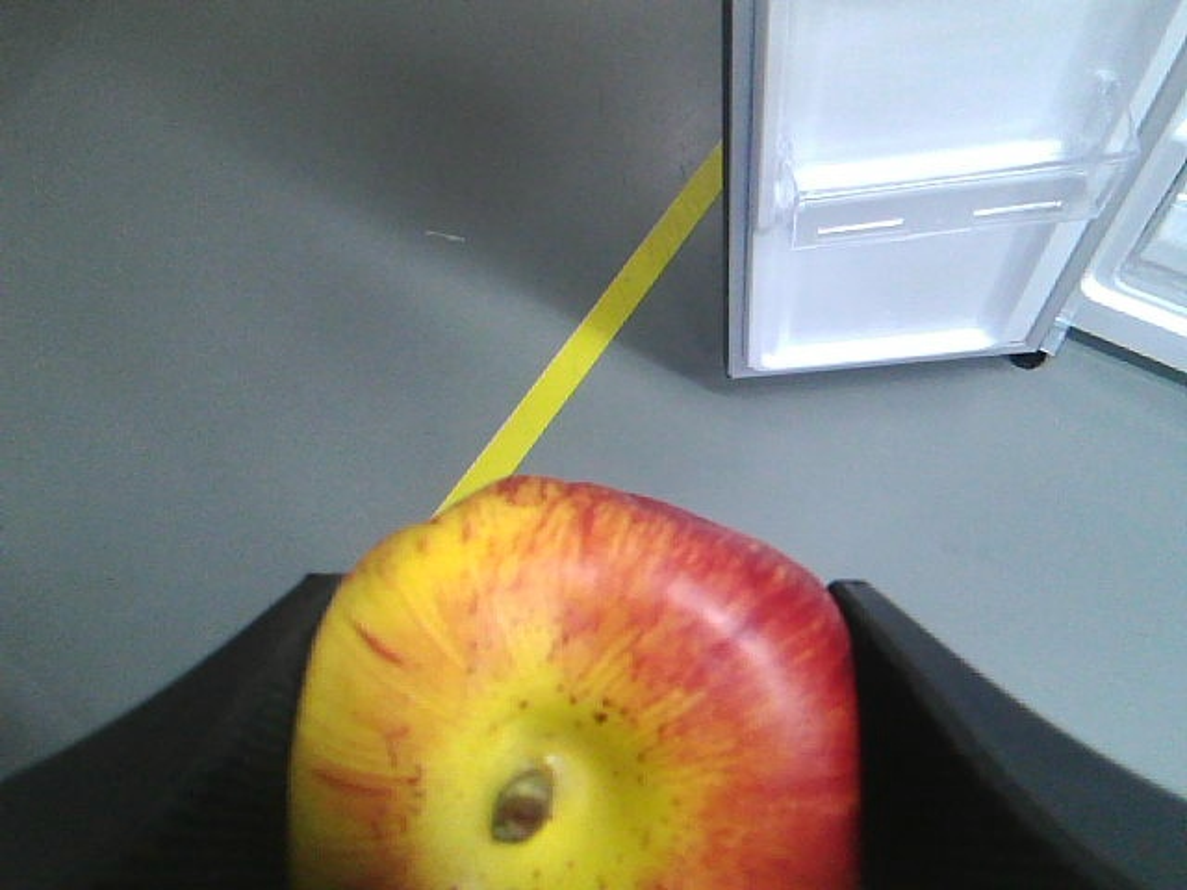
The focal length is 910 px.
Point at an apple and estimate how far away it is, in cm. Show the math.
Position in the image: (579, 686)
Edges: (305, 683), (854, 683)
Size in pixels = 854 - 305 = 549 px
True size ≈ 6.0 cm
Distance = focal length × true size / size in pixels = 910 × 6.0 / 549 = 9.9 cm
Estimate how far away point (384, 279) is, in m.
1.425
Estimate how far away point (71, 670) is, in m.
1.184
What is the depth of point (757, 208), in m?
0.861
